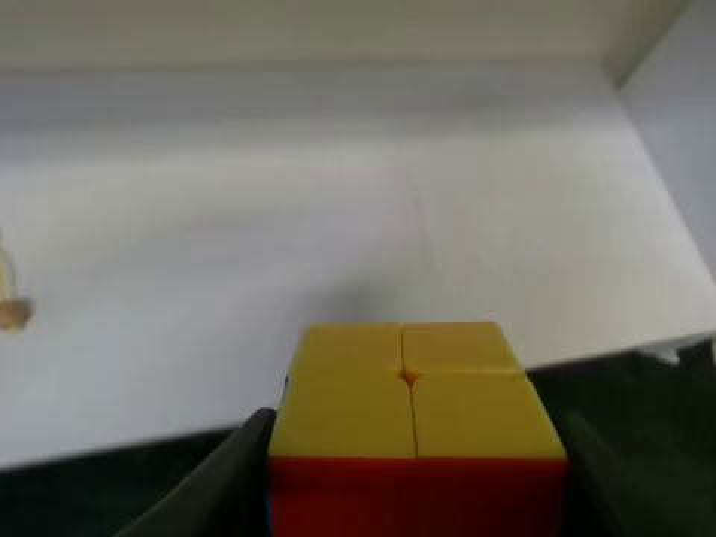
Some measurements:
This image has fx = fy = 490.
Operator: Which of the two, the cube at (419,394) or pixel (639,91), is further from the camera?
Robot: pixel (639,91)
Operator: how much further back is pixel (561,327) compared to pixel (388,478)
(in centimetres)
Robot: 18.7 centimeters
Operator: Depth to pixel (367,363), please. (in centimetres)
Robot: 10.0 centimeters
Operator: i need the depth for pixel (254,315)
(in centimetres)
Robot: 24.0 centimeters
Operator: How far does pixel (87,236) lie from the point of view of this shot? (in centimetres)
Robot: 24.7 centimeters
Operator: From the viewpoint of this shot, is pixel (76,163) under 10 centimeters away? Write 1 for yes and 0 for no.
Robot: 0
Operator: What's the distance between the cube at (419,394) and pixel (388,478)? (in centimetres)
Robot: 1.9 centimeters
